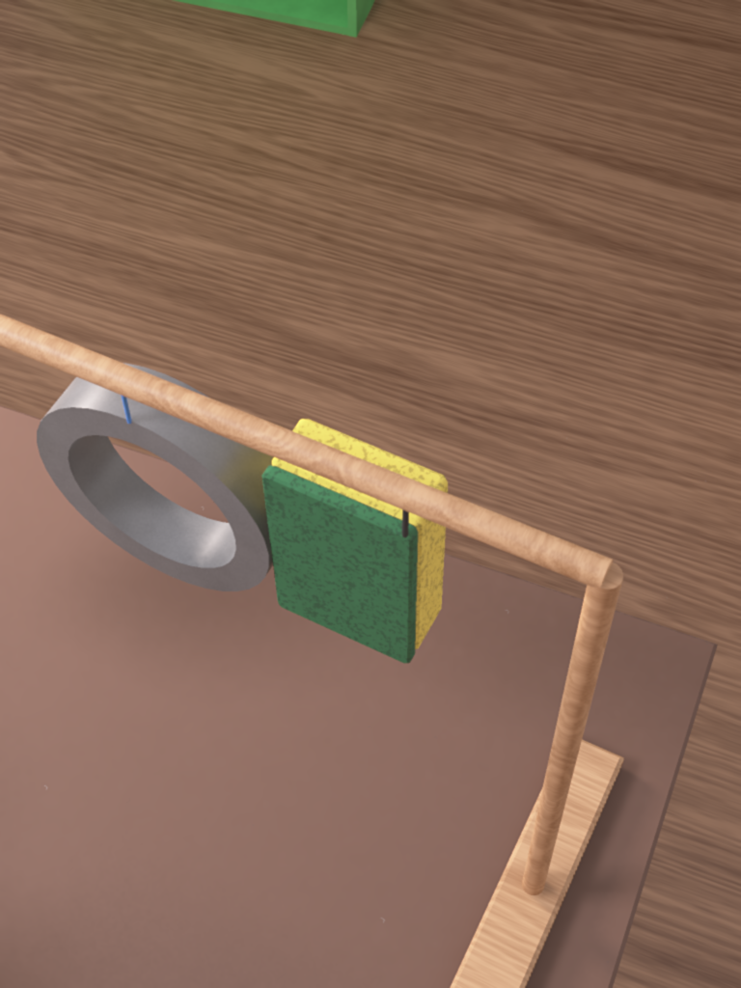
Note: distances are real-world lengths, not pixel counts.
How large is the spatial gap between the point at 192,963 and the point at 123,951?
0.107 ft

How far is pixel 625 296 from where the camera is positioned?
6.535ft

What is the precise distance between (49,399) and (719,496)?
84.4 cm

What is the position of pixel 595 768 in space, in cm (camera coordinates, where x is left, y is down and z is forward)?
(-11.0, 13.4, 73.1)

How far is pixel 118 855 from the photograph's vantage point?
2.363ft

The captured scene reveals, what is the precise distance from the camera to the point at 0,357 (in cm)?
193.9

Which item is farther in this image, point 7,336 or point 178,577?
point 178,577

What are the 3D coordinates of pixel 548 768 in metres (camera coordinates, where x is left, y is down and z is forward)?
(-0.070, 0.108, 0.588)

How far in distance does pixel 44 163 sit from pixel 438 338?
64.8cm

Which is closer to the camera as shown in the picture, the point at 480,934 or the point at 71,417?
the point at 71,417

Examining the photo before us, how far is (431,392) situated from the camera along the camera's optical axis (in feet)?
6.240

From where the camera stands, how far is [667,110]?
2199mm

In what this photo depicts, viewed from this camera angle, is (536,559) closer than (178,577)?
Yes

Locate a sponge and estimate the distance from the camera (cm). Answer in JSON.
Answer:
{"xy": [354, 551], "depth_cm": 53.2}

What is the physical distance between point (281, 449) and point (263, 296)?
152.6cm

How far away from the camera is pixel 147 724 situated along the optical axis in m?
0.760

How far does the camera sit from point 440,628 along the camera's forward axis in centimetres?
79.0

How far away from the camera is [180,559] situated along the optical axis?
23.96 inches
